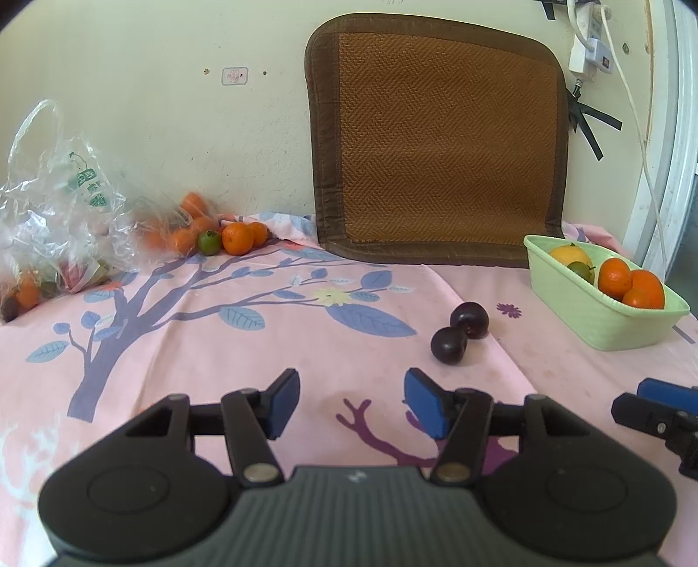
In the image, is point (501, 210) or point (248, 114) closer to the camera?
point (248, 114)

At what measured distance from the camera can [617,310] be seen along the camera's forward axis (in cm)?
18.9

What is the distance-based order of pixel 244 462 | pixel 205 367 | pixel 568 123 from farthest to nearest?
1. pixel 568 123
2. pixel 205 367
3. pixel 244 462

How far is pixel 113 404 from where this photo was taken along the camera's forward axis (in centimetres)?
14.3

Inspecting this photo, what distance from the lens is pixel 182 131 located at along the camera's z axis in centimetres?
33.4

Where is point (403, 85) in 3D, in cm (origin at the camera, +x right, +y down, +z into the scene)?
(5.8, -26.5, 33.4)

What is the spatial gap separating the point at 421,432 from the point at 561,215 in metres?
0.46

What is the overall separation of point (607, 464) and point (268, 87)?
43.9cm

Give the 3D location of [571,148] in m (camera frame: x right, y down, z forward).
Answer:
(0.353, -0.248, 0.405)

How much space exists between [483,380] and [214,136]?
0.40 m

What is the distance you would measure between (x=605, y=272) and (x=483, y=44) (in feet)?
1.07

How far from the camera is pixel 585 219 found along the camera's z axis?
475 millimetres

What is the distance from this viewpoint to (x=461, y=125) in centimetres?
36.6

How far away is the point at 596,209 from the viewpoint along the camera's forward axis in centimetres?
46.8

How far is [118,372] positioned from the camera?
165 mm

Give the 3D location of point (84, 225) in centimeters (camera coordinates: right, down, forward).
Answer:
(-30.0, -8.2, 25.7)

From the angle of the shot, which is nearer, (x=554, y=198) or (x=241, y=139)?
(x=241, y=139)

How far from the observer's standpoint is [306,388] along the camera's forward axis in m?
0.18

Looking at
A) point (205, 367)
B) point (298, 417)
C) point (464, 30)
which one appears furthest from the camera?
point (464, 30)

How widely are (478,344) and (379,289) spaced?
104 millimetres

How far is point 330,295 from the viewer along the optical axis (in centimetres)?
27.5

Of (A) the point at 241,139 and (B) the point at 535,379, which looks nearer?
(B) the point at 535,379

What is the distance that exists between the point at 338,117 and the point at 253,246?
0.19 metres
